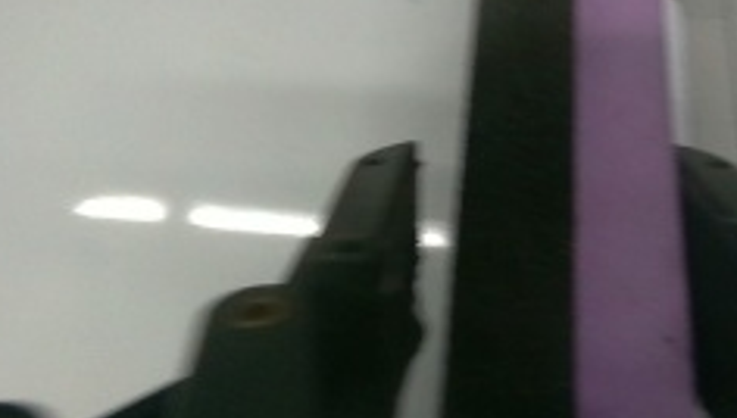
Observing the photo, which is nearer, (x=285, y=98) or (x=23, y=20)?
(x=285, y=98)

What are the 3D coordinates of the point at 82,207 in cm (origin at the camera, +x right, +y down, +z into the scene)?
(-6.1, -0.1, 15.7)

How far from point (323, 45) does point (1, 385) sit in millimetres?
96

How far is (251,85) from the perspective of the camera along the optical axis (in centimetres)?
16.2

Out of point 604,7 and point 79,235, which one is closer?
point 604,7

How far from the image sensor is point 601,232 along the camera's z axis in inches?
3.05

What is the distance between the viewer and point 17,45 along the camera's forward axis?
0.180 meters

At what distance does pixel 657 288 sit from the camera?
74 mm

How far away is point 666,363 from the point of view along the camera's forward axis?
7.1cm

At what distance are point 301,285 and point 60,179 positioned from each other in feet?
0.349

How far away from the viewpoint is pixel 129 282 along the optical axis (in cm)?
14.8

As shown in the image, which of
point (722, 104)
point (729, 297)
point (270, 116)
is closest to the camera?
point (729, 297)

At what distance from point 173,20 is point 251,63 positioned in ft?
0.085

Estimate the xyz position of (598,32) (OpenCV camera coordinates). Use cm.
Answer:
(2.9, -2.3, 8.3)

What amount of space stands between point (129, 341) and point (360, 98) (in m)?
0.069

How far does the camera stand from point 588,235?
0.078 meters

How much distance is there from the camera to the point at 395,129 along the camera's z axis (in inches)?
5.93

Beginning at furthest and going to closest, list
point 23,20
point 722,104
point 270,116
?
point 23,20 > point 270,116 > point 722,104

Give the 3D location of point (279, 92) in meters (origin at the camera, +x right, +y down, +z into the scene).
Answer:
(-0.020, -0.027, 0.160)

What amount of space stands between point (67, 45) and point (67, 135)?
2.7 centimetres

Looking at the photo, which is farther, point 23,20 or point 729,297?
point 23,20

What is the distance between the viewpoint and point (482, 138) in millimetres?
84

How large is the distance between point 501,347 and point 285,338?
0.076 feet
